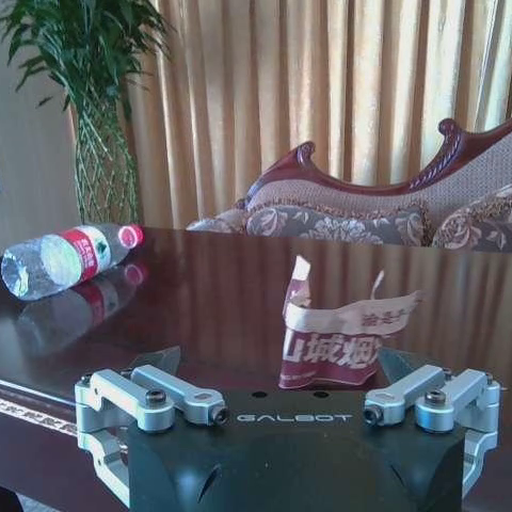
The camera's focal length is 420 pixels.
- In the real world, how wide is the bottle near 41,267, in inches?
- Approx. 2.5 in
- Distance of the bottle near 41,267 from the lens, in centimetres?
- Approx. 46.2 cm
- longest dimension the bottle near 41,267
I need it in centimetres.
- Approx. 19.9 cm
